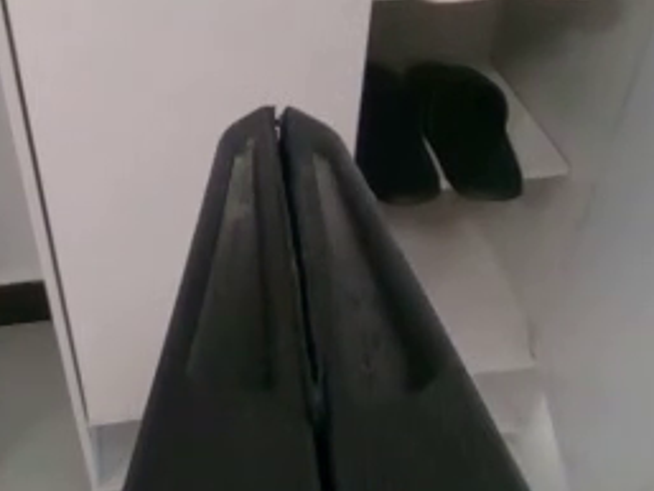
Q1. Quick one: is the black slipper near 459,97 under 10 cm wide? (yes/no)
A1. Yes.

